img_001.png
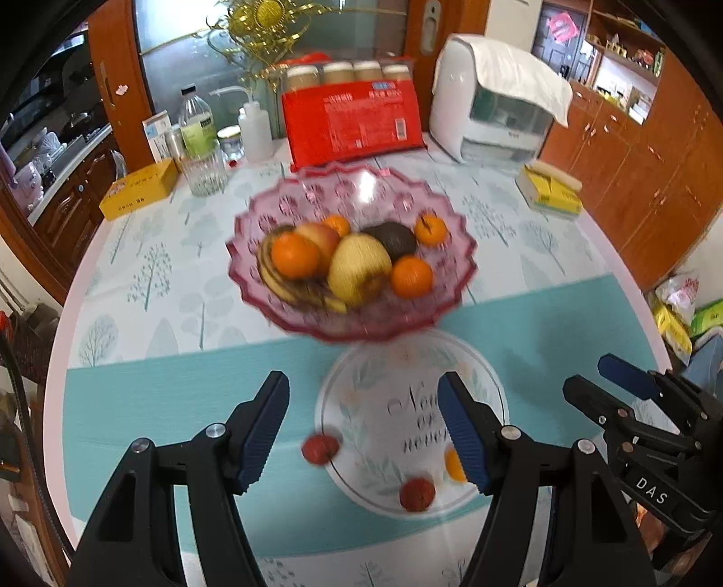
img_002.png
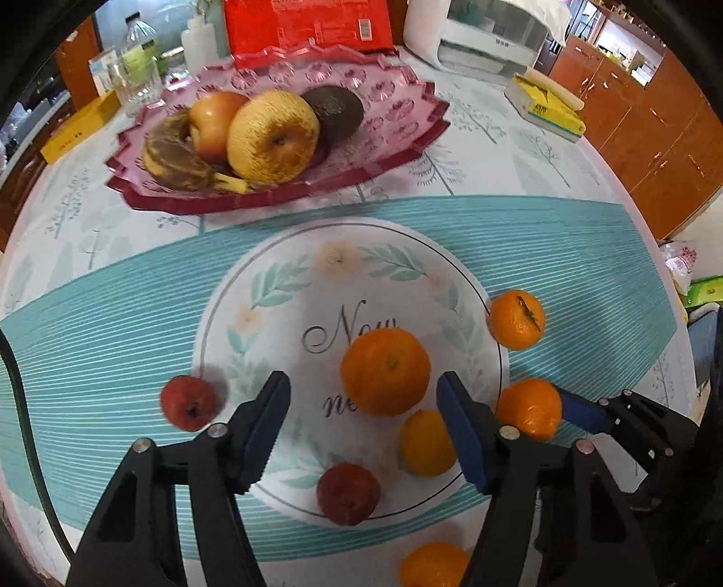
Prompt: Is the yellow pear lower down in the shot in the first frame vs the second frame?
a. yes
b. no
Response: a

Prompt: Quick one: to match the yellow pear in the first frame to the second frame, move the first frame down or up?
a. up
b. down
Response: a

